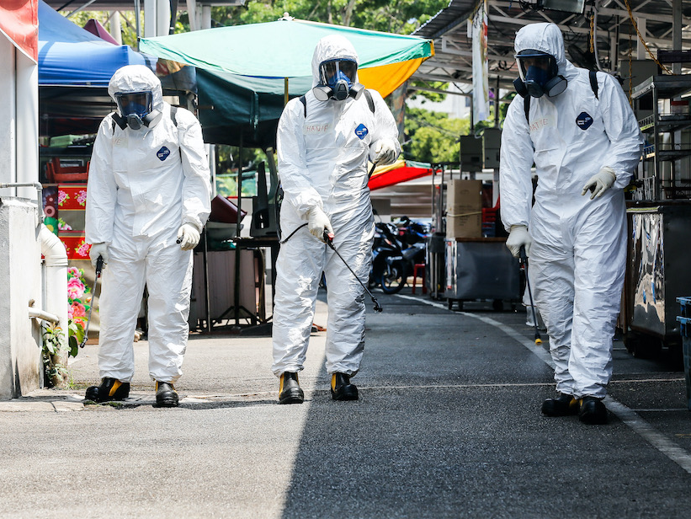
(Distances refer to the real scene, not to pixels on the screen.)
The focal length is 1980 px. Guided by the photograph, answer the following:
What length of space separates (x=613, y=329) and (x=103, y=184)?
3.32m

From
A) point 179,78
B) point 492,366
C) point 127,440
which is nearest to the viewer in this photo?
point 127,440

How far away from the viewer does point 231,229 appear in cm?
2233

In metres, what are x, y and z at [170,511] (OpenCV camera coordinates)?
(-0.62, 0.90, 7.07)

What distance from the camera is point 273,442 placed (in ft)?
31.0

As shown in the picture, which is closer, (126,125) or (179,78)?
(126,125)

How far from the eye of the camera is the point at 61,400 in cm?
1223

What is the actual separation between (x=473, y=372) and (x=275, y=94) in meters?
6.96

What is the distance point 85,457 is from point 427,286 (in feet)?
83.0

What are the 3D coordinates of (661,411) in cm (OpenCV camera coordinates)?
(174, 84, 1095)

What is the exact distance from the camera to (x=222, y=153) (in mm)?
71516

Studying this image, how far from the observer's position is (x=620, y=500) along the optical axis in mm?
7184

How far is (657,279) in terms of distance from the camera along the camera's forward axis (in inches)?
555

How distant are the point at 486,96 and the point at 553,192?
55.6ft

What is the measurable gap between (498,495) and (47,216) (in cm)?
1222

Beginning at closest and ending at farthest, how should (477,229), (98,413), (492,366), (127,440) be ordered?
(127,440) < (98,413) < (492,366) < (477,229)

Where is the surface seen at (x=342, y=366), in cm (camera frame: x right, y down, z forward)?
(-2, 65, 1194)

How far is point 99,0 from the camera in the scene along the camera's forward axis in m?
40.2

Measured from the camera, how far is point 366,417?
35.1 feet

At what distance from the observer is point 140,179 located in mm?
11981

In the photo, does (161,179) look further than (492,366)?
No

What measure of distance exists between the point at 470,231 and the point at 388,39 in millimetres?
7280

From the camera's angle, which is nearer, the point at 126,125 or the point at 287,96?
the point at 126,125
